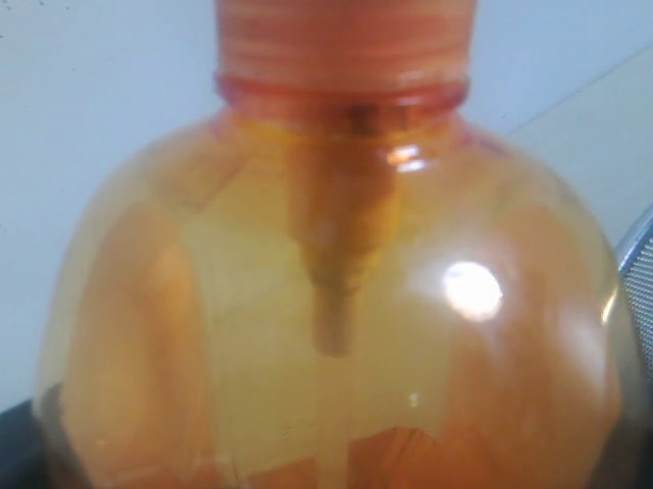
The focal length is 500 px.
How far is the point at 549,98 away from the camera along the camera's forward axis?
1.291 ft

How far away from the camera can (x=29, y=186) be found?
373 mm

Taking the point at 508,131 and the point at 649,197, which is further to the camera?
the point at 508,131

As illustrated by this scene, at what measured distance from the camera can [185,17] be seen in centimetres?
33.5

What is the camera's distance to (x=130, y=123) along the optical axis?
0.367 meters

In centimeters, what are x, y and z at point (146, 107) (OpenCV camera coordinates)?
(-12.8, -8.2, 36.2)

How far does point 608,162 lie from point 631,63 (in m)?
0.110

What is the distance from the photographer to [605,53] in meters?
0.377

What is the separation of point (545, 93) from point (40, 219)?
39.8 centimetres

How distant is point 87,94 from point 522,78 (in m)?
0.317

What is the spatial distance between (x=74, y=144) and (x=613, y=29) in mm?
400

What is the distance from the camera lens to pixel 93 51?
341 millimetres

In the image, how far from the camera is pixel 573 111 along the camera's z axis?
0.383 metres

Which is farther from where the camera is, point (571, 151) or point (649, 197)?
point (571, 151)

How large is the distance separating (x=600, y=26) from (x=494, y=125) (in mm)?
98

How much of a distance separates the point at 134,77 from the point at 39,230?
0.143 metres

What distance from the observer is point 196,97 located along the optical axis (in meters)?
0.362

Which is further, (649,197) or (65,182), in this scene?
(65,182)

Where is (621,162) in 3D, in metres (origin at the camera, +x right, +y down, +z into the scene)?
(0.186, -0.037, 0.318)

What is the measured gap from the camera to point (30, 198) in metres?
0.377

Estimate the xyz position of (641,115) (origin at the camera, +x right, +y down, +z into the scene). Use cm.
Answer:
(21.2, -7.1, 33.9)
